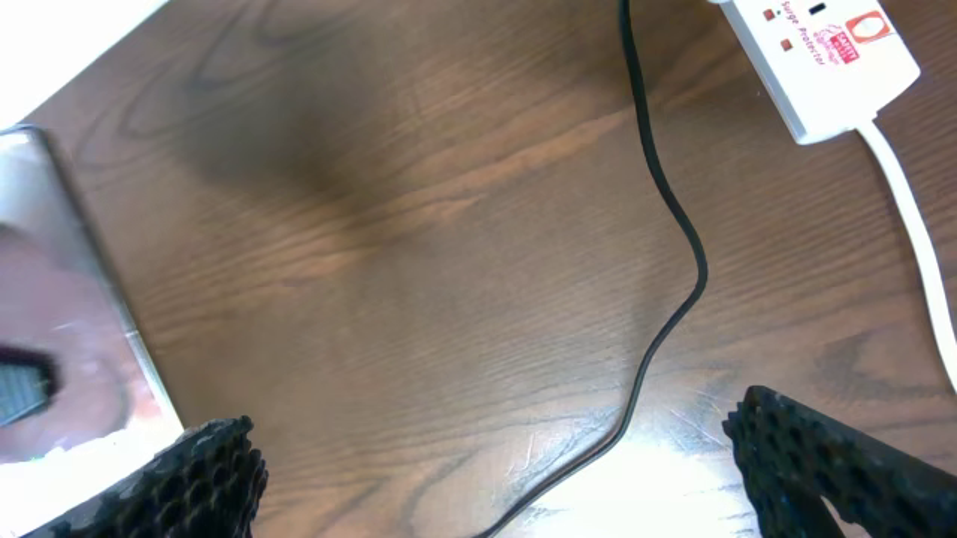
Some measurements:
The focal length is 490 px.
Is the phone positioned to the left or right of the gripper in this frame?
Left
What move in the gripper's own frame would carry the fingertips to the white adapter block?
20.4 centimetres right, 7.0 centimetres up, 23.8 centimetres forward
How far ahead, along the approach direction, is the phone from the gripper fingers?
8.1 centimetres
